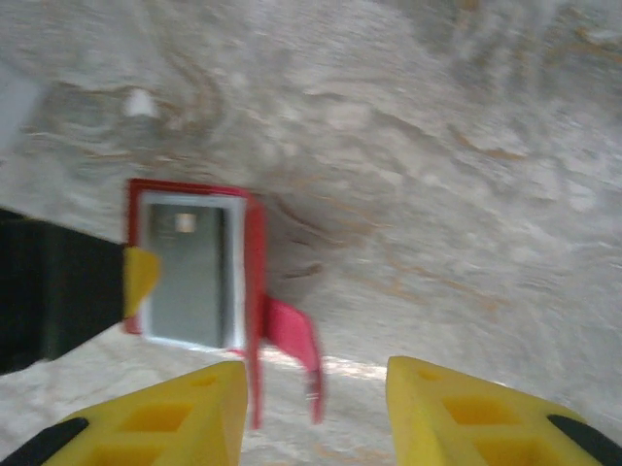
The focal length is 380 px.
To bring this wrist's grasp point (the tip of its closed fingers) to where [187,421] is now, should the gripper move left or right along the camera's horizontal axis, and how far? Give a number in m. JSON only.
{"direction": "left", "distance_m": 0.022}

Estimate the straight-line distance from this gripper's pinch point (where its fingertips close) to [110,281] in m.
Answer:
0.13

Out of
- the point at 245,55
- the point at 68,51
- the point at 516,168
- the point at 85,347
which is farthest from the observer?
the point at 85,347

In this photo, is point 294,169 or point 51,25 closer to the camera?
point 294,169

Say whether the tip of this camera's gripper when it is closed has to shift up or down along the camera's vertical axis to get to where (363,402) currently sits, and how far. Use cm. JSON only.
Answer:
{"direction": "down", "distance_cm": 6.6}

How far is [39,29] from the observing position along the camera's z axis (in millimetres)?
252

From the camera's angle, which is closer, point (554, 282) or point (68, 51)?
point (554, 282)

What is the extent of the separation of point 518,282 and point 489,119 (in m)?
0.09

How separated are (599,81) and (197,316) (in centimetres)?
24.8

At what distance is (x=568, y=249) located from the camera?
0.19 meters

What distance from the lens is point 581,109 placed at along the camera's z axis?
18.2cm

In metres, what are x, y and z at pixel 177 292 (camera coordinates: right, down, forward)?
(-0.084, 0.037, 0.236)

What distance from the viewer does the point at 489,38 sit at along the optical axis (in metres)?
0.19

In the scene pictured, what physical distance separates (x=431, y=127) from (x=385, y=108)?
2.7 centimetres

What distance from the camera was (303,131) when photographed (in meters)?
0.22

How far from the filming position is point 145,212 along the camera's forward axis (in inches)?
9.38

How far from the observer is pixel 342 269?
0.22 metres

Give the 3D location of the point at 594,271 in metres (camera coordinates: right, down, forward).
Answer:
(0.142, 0.019, 0.189)

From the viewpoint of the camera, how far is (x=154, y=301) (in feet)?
0.79

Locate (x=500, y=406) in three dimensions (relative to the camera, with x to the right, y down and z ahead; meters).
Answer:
(0.034, 0.031, 0.068)

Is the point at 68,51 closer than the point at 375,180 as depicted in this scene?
No

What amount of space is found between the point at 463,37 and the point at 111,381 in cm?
31.4

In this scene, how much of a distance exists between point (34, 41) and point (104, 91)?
65 millimetres

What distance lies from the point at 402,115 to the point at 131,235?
18.2cm

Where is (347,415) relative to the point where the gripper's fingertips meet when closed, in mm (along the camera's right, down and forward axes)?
(20, 75, 137)

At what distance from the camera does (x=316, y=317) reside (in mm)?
228

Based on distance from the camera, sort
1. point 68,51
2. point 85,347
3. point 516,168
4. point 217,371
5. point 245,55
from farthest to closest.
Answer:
point 85,347
point 68,51
point 245,55
point 516,168
point 217,371
